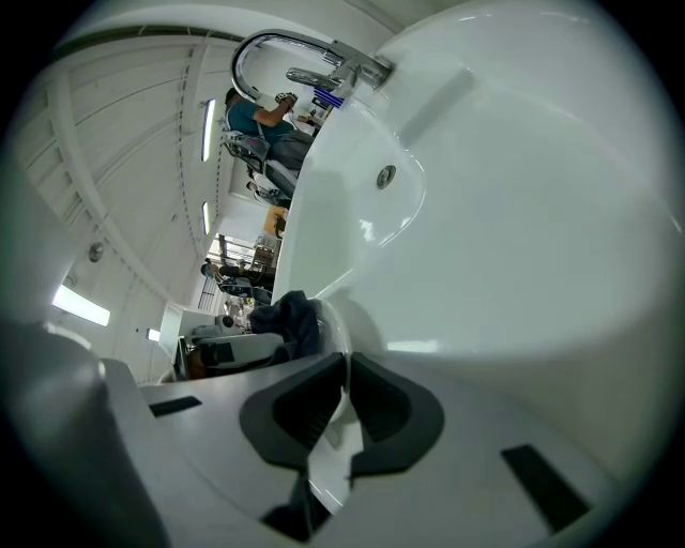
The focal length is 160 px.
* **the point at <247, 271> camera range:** 2.18 m
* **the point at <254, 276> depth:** 2.23 m
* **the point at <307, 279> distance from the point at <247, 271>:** 2.24 m
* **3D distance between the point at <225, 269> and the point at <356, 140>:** 2.32 m
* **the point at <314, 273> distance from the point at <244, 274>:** 2.23 m
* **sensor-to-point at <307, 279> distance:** 0.37 m
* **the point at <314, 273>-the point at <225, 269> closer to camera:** the point at <314, 273>
